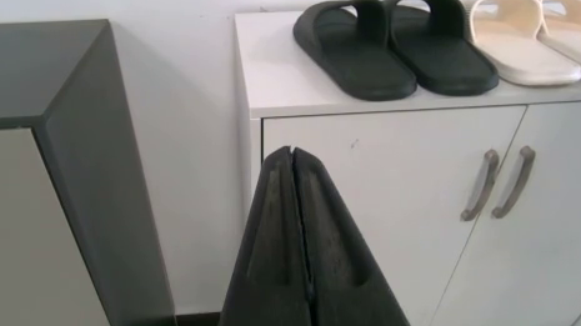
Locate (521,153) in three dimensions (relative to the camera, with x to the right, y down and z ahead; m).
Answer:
(0.210, -0.009, 0.389)

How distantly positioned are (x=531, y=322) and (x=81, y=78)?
665mm

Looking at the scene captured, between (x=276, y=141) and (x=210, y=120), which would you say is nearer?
(x=276, y=141)

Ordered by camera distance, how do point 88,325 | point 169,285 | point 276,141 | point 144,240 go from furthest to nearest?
point 169,285
point 144,240
point 88,325
point 276,141

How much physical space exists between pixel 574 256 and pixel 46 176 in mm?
580

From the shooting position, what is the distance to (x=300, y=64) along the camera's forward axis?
15.15 inches

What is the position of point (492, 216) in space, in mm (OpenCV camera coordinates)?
(209, 56, 438)

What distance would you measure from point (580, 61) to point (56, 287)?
535mm

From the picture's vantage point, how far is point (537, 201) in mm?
438

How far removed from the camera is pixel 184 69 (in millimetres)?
545

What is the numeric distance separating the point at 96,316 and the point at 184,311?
473 mm

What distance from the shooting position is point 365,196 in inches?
15.31

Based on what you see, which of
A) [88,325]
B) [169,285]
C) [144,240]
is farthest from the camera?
[169,285]

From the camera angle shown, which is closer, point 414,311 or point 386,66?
point 386,66

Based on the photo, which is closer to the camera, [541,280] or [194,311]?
[541,280]

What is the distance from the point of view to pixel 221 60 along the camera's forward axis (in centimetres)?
54.7

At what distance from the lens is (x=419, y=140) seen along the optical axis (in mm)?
361

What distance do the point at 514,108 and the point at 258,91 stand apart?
0.716ft

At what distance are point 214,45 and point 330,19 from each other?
0.168 m

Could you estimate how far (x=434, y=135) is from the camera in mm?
361

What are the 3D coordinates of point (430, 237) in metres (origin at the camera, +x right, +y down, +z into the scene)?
(0.148, 0.080, 0.443)

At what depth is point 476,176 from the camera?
40.0cm

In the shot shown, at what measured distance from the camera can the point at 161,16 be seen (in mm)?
499
